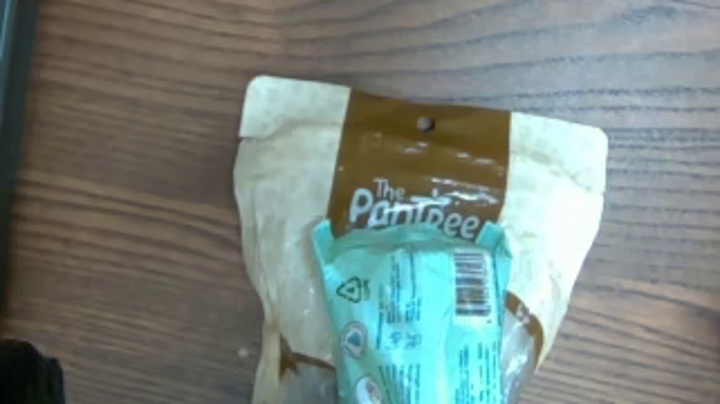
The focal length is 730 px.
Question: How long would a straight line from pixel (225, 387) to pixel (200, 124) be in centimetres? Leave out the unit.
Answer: 11.4

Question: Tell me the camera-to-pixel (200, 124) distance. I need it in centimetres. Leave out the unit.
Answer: 32.0

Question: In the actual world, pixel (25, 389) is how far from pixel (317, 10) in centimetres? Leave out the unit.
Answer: 24.0

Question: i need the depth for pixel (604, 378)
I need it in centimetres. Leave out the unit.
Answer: 31.6

